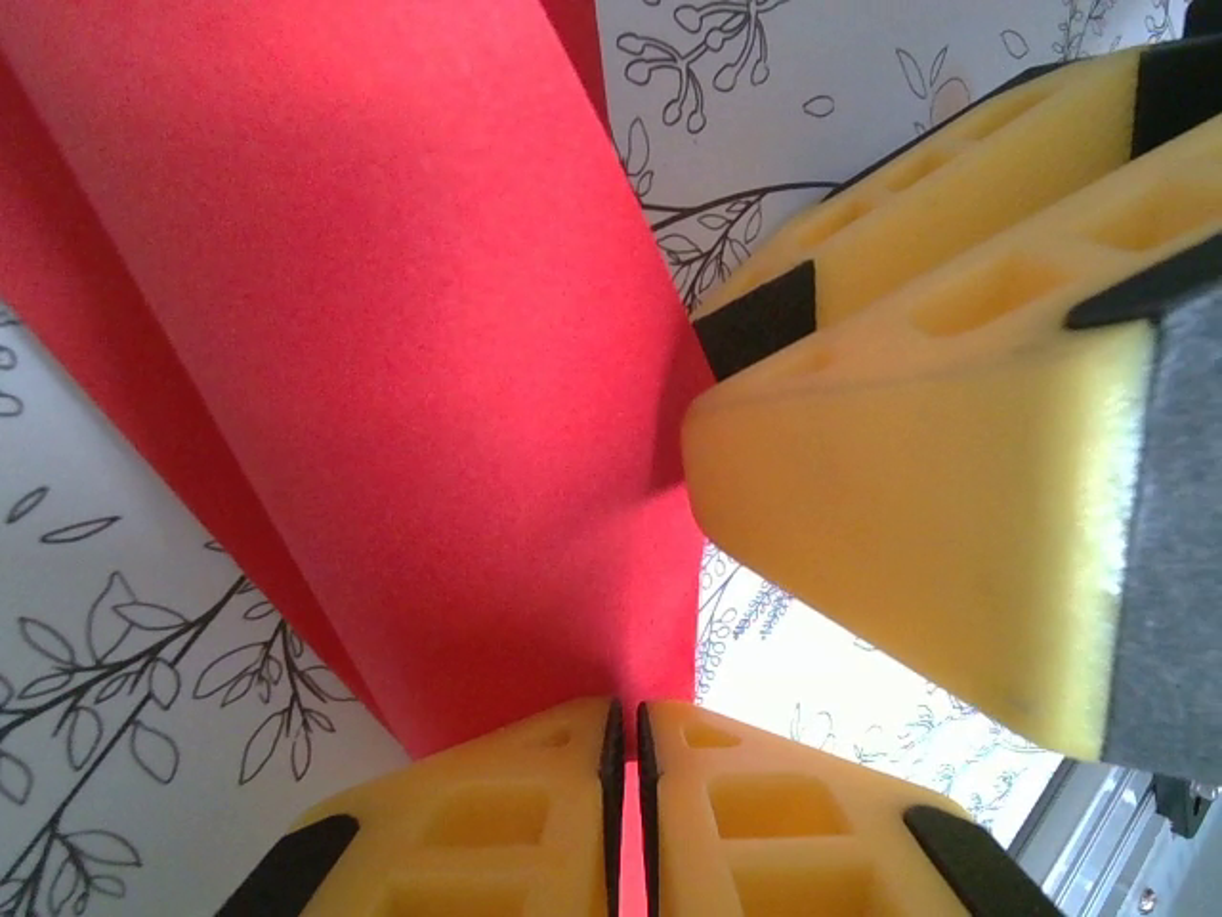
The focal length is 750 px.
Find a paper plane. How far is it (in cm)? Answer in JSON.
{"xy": [384, 346], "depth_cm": 7.0}
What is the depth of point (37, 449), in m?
0.063
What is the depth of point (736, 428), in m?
0.069
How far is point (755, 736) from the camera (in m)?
0.077
